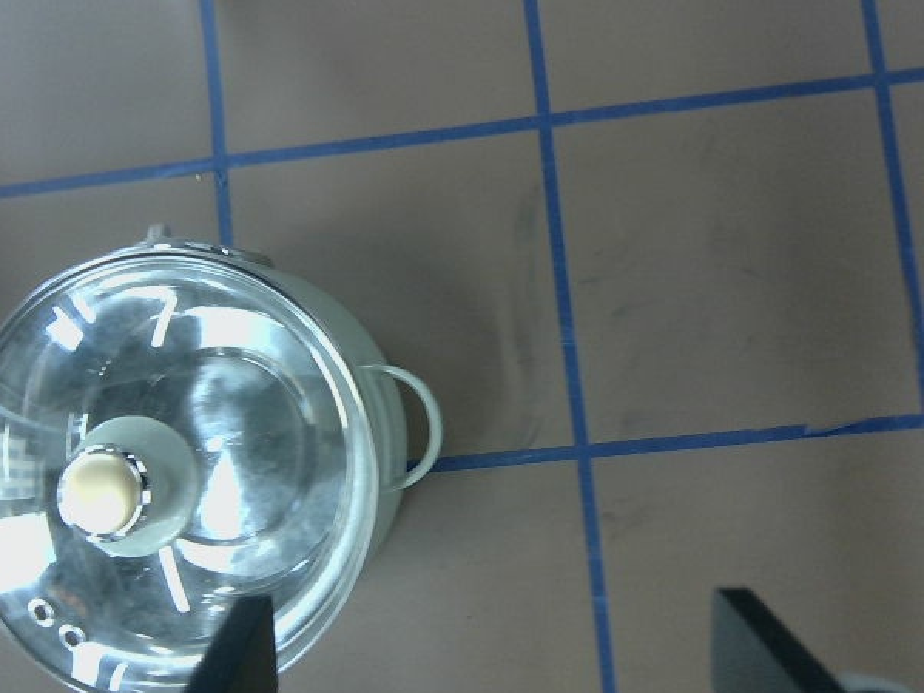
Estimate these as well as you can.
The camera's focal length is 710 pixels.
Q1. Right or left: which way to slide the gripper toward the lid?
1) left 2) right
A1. 1

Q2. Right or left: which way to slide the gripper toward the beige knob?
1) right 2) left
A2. 2

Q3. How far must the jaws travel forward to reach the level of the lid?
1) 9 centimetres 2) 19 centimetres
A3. 2

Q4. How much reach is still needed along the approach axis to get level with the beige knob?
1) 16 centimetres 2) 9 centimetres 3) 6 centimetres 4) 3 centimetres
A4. 1

